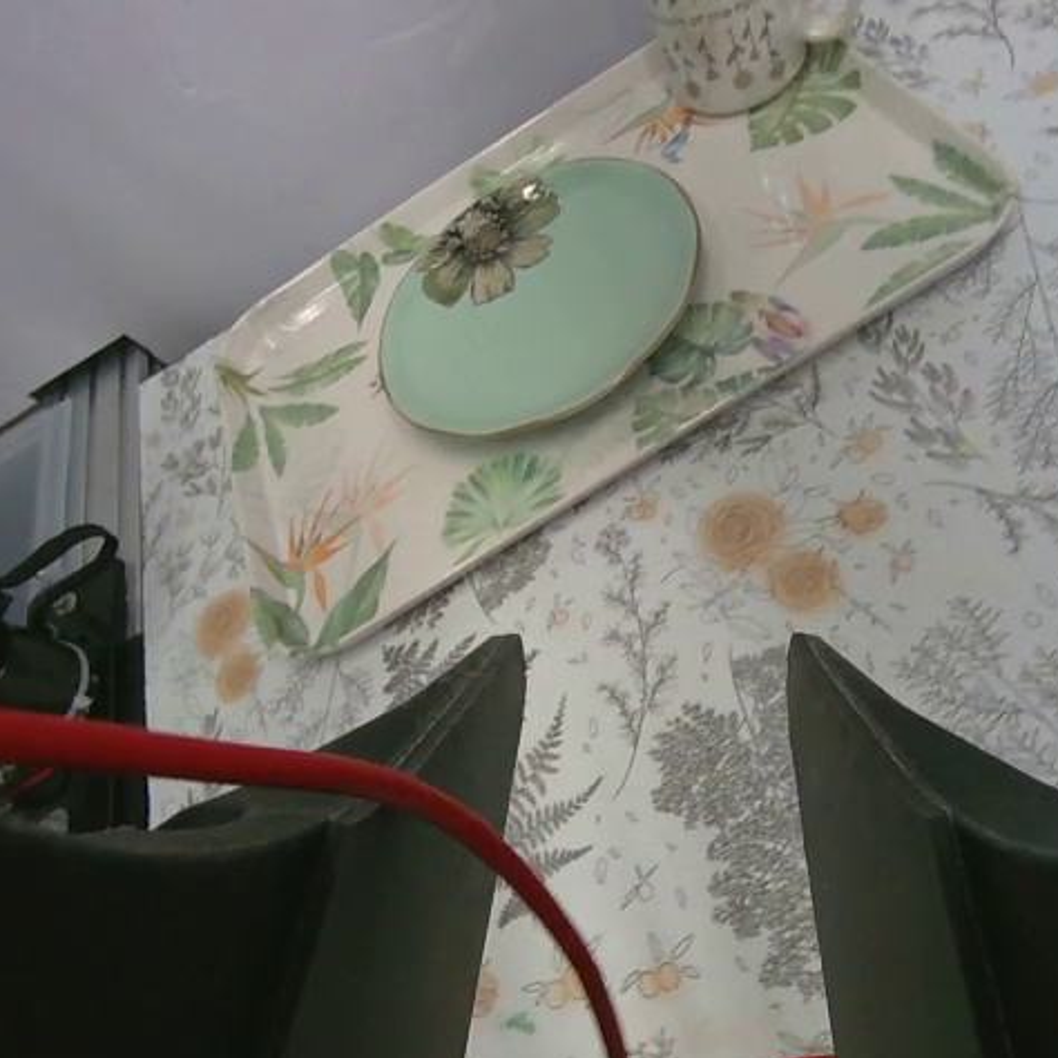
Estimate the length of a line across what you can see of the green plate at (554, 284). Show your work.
Actual size: about 19.5 cm
Edges: (382, 377), (696, 221)
Apparent size = sqrt((696 - 382)^2 + (377 - 221)^2) = 351 px
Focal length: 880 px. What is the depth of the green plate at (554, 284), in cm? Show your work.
Depth = focal length * actual size / apparent size = 880 * 19.5 / 351 = 48.9 cm
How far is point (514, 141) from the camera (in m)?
0.592
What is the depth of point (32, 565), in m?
0.512
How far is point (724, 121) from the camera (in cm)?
53.8
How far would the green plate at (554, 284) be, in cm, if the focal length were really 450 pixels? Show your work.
Depth = focal length * actual size / apparent size = 450 * 19.5 / 351 = 25.0 cm
